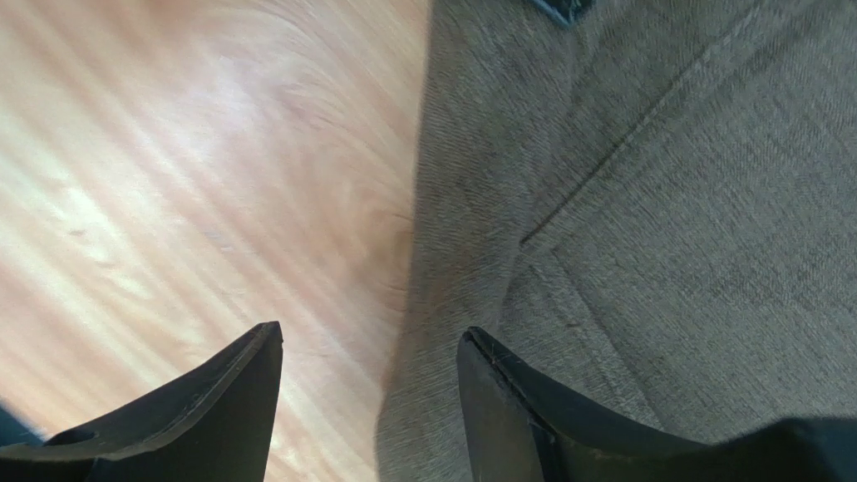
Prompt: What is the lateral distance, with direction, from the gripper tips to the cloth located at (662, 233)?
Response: Right: 0.107 meters

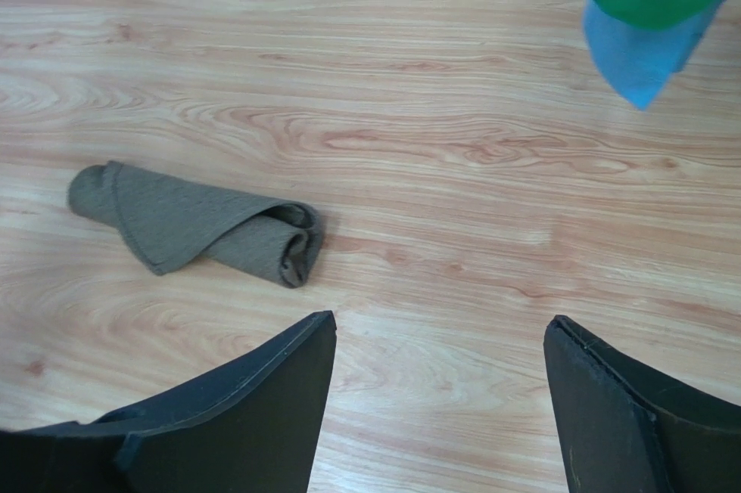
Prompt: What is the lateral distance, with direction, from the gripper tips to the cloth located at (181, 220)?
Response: Left: 0.220 meters

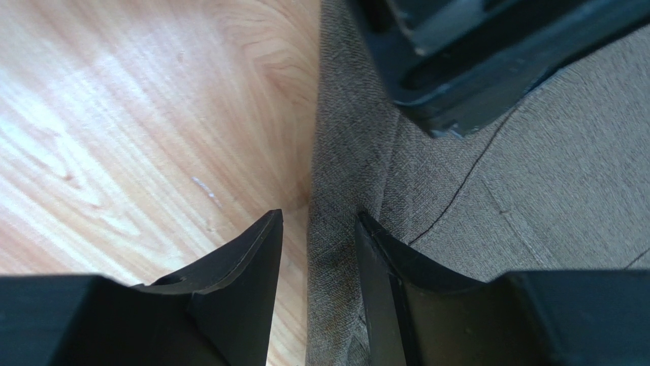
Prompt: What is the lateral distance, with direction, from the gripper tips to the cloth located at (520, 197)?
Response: Right: 0.111 meters

